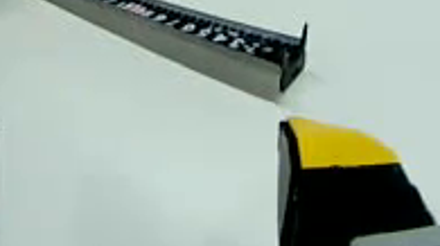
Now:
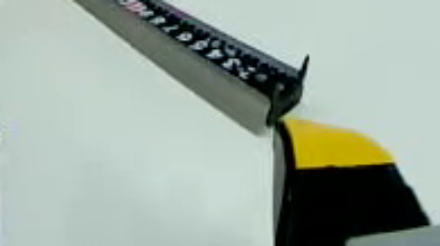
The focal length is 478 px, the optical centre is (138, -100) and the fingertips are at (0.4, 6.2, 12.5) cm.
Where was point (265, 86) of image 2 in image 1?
[274, 56]
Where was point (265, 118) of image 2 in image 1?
[277, 85]
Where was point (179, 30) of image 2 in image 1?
[181, 23]
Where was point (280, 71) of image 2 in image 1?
[284, 41]
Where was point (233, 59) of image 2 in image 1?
[237, 40]
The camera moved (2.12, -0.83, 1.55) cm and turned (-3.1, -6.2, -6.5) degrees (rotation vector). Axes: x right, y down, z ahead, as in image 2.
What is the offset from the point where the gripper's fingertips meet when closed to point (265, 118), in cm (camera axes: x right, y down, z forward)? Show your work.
Same point in image 1: (277, 85)
Lens distortion: noticeable, but triangulation still works here
Corrected for the turn = (277, 85) rotated by (3.1, 6.2, 6.5) degrees = (310, 79)
Shift in x = 310 - 265 = 45 px
Pixels from centre = 310 - 138 = 172 px
Depth = (focal length * move right - pixels from centre * move ahead) / shift = (478 * 2.12 - 172 * 1.55) / 45 = (1013.36 - 266.6) / 45 = 746.76 / 45 = 16.6 cm
Right of the camera ~ 4.9 cm
Down from the camera ~ 8.4 cm
From the fingertips = (right, down, depth) - fingertips = (4.9, 8.4, 16.6) - (0.4, 6.2, 12.5) = (4.5, 2.2, 4.1) cm
Between the fingers? no
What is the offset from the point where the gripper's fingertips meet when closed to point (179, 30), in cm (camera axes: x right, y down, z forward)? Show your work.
Same point in image 1: (181, 23)
Lens distortion: small
Corrected for the turn = (181, 23) rotated by (3.1, 6.2, 6.5) degrees = (220, 4)
Shift in x = 220 - 179 = 41 px
Pixels from centre = 220 - 138 = 82 px
Depth = (focal length * move right - pixels from centre * move ahead) / shift = (478 * 2.12 - 82 * 1.55) / 41 = (1013.36 - 127.1) / 41 = 886.26 / 41 = 21.6 cm
Right of the camera ~ 1.9 cm
Down from the camera ~ 6.0 cm
From the fingertips = (right, down, depth) - fingertips = (1.9, 6.0, 21.6) - (0.4, 6.2, 12.5) = (1.5, -0.2, 9.1) cm
Between the fingers? no
